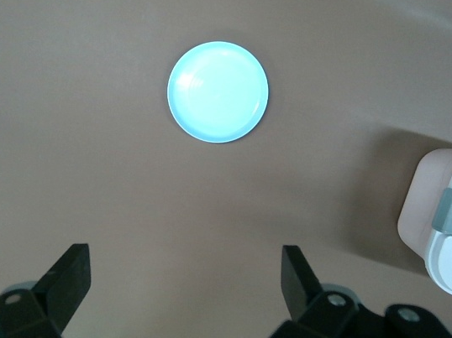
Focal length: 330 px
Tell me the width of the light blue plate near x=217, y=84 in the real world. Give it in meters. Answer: 0.187 meters
